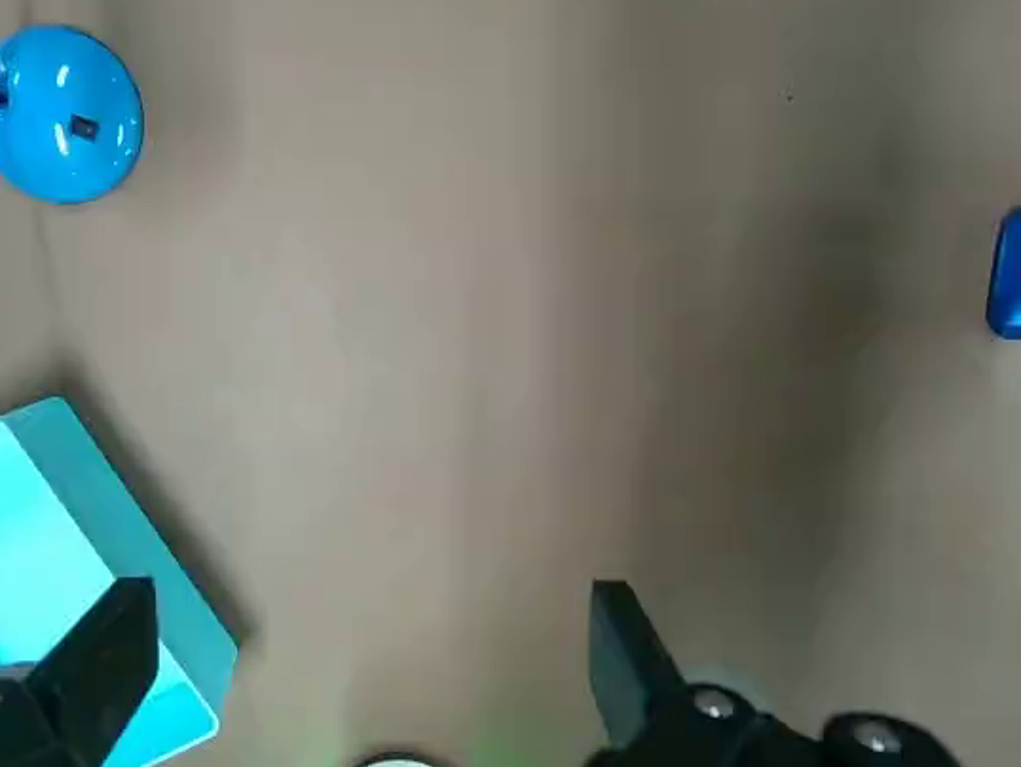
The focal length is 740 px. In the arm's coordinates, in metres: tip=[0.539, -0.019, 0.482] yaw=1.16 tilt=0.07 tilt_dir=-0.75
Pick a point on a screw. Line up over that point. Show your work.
Screw: at (875, 735)
Spot straight below the gripper: (429, 303)
Gap right in the image: about 0.067 m
Gap up in the image: about 0.016 m, after correcting for the viewing angle (in raw pixels, the point is below the landing spot)
Image right, in the arm's axes = (cos(yaw), sin(yaw)) = (cos(1.16), sin(1.16)) = (0.399, 0.917)
Image up, in the arm's axes = (-sin(yaw), cos(yaw)) = (-0.917, 0.399)
Move = gap right * image right + gap up * image up = 0.067 * (0.399, 0.917) + 0.016 * (-0.917, 0.399) = (0.012, 0.068) m
New position = tip + move = (0.539, -0.019) + (0.012, 0.068) = (0.551, 0.049) m
Distance to move = sqrt(0.012^2 + 0.068^2) = 0.069 m
Lined up already (within 0.02 m)? 0.069 >= 0.02, so no
